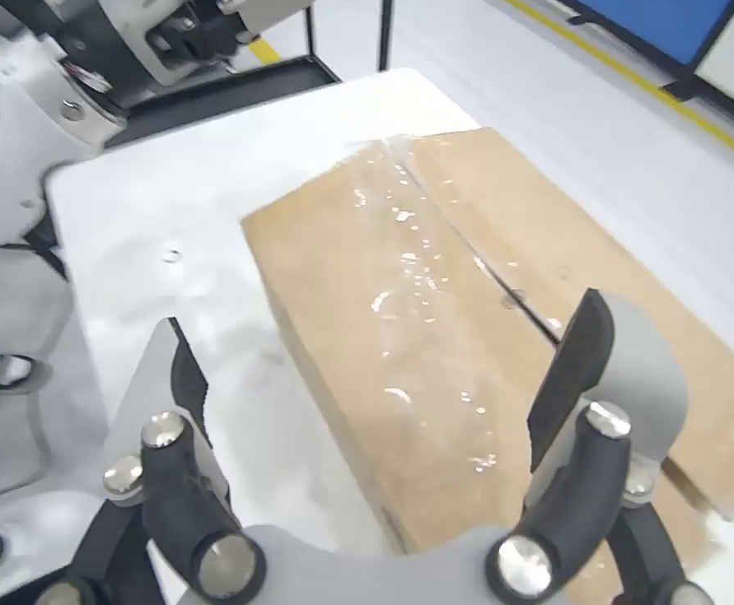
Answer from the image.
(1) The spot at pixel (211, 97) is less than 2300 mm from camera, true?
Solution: yes
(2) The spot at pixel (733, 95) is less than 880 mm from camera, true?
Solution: no
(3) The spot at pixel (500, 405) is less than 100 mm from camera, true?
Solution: no
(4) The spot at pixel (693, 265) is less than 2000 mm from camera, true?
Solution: yes
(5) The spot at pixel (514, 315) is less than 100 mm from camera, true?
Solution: no
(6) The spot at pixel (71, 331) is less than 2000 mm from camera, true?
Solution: yes
